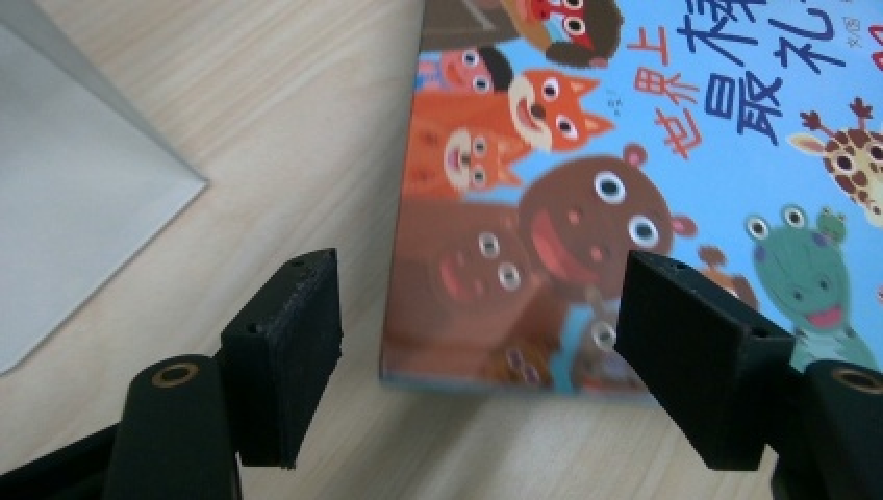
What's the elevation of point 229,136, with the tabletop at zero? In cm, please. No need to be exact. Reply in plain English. It's 0 cm up.
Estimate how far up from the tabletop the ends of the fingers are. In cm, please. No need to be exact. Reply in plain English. I'd estimate 4 cm.
